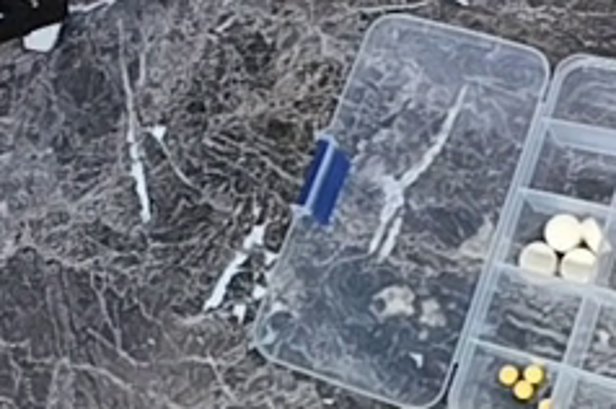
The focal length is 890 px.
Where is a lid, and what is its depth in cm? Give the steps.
Pixel: (374, 278)
Endpoints: (340, 383), (456, 29)
Size in pixels = sqrt((456 - 340)^2 + (383 - 29)^2) = 373 px
Real size ≈ 13.8 cm
Distance from the camera = focal length * real size / size in pixels = 890 * 13.8 / 373 = 32.9 cm
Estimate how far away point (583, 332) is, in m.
0.268
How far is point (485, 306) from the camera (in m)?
0.280
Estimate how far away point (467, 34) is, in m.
0.298
